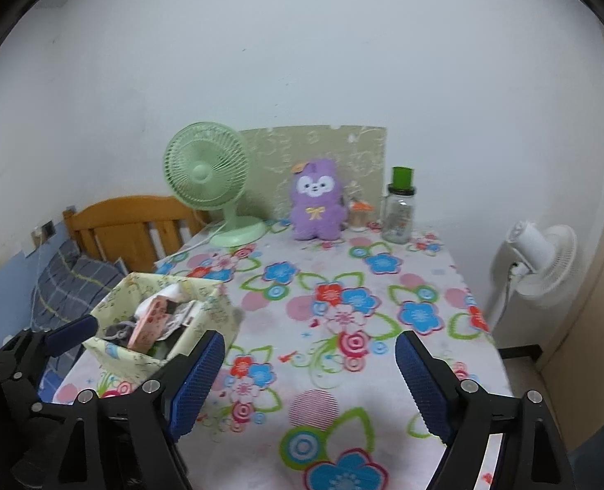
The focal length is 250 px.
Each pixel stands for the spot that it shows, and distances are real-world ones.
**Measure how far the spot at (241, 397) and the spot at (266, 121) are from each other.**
66.4 cm.

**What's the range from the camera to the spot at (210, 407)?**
25.3 cm.

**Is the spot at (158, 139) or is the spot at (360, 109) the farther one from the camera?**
The spot at (158, 139).

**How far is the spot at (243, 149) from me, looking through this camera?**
51.5 cm.

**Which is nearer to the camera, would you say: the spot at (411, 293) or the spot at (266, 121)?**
The spot at (411, 293).

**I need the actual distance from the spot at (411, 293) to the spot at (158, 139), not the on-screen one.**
87.2 cm.

